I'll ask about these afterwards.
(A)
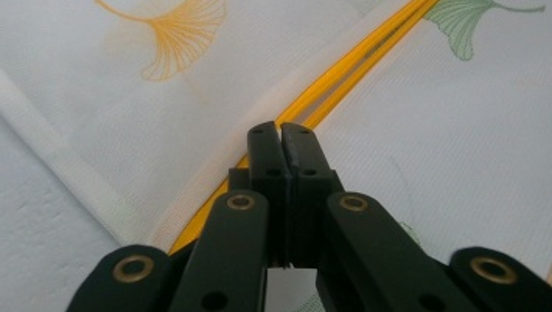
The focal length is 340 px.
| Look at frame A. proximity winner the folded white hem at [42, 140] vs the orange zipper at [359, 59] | folded white hem |
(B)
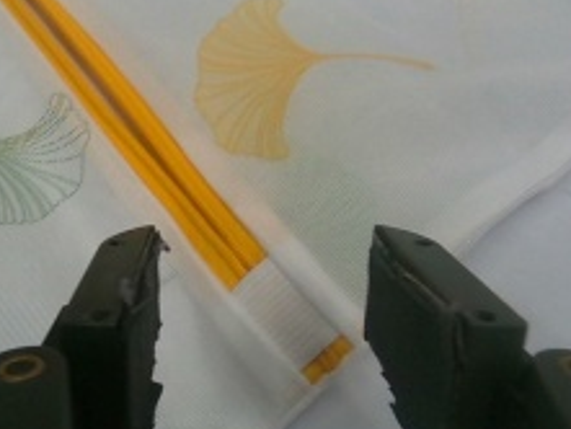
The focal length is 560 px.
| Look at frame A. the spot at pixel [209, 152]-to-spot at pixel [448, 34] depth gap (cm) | 4.2 |
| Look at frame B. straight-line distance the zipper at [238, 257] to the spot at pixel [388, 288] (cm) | 5.5 |
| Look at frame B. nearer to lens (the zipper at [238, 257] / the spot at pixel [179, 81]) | zipper at [238, 257] |
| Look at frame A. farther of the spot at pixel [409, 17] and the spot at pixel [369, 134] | spot at pixel [409, 17] |
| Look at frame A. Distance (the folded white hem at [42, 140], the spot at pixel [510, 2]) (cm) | 23.7 |
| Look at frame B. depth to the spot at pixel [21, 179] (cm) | 15.5 |
